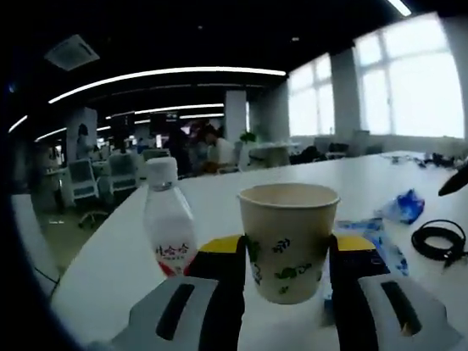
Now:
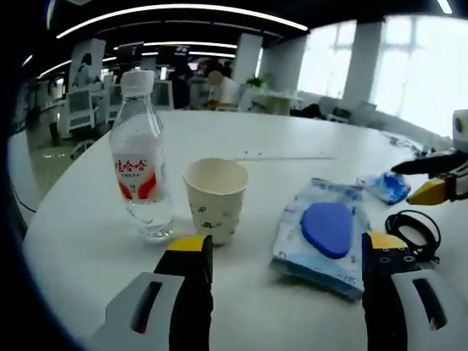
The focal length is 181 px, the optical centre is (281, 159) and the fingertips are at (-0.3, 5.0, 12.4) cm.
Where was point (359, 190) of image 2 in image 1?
[379, 220]
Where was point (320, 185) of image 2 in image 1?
[345, 226]
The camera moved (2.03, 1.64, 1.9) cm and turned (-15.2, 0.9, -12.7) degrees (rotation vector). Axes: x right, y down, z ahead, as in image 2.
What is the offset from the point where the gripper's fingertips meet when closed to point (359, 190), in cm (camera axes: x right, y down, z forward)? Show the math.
Match in image 1: (379, 220)
Lens distortion: too large to triangulate
Estimated depth ≈ 30.9 cm
Right of the camera ≈ 14.3 cm
Down from the camera ≈ 5.7 cm
From the fingertips = (right, down, depth) - fingertips = (14.3, 5.7, 30.9) - (-0.3, 5.0, 12.4) = (14.6, 0.7, 18.5) cm
Is that point where the fingertips would close? no
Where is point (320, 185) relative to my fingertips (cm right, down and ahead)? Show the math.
Match in image 1: (345, 226)
Lens distortion: small
Without the rotation = (345, 226) rotated by (15.2, -0.9, 12.7) degrees = (328, 186)
Disparity in x = 328 - 320 = 8 px, too small to triangulate
Estimated depth ≈ 32.1 cm
Right of the camera ≈ 7.1 cm
Down from the camera ≈ 4.6 cm
From the fingertips = (right, down, depth) - fingertips = (7.1, 4.6, 32.1) - (-0.3, 5.0, 12.4) = (7.4, -0.4, 19.7) cm
Is that point where the fingertips would close? no
